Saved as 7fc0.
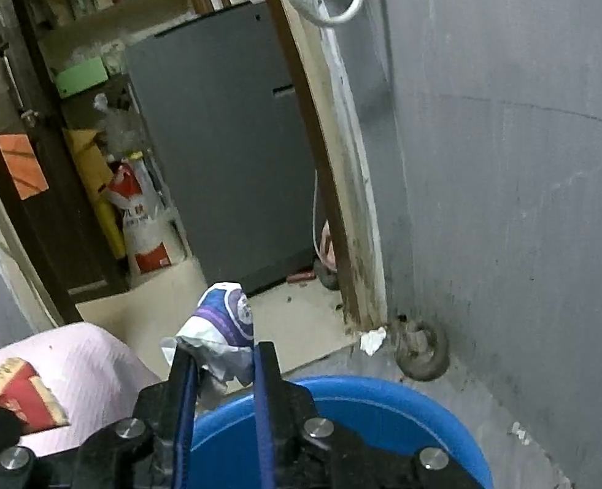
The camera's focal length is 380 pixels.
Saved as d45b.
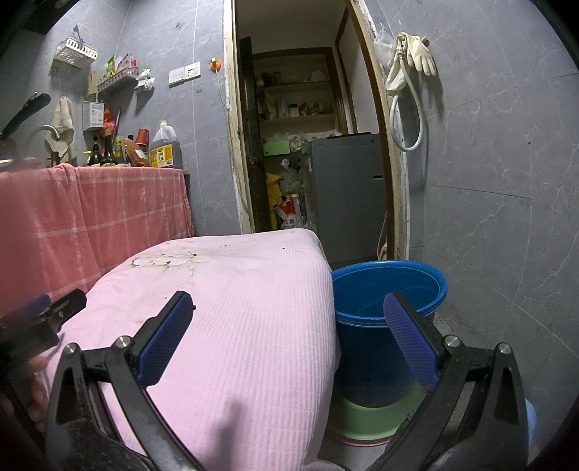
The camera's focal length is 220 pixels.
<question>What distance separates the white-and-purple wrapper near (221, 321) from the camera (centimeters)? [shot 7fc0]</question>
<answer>Its depth is about 10.8 cm.</answer>
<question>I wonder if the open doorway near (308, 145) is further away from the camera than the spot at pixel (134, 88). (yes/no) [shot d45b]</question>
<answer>yes</answer>
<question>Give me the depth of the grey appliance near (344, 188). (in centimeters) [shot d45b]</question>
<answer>About 126.6 cm.</answer>
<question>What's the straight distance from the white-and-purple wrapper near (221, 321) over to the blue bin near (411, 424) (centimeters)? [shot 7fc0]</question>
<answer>Looks like 22.4 cm.</answer>
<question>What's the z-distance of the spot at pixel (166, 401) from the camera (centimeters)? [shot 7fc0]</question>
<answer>Close to 8.3 cm.</answer>
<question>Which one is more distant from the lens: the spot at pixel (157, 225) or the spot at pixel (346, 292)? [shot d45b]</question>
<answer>The spot at pixel (157, 225) is farther.</answer>
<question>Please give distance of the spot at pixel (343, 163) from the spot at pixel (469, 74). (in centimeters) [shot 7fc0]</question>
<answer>Roughly 33.4 cm.</answer>
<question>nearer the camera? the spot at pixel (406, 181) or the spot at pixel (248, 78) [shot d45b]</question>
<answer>The spot at pixel (406, 181) is the nearer one.</answer>
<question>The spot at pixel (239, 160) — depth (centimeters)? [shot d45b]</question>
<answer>That's 90.1 cm.</answer>
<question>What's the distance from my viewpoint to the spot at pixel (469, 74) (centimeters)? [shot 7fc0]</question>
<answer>The camera is 49.3 cm from the spot at pixel (469, 74).</answer>
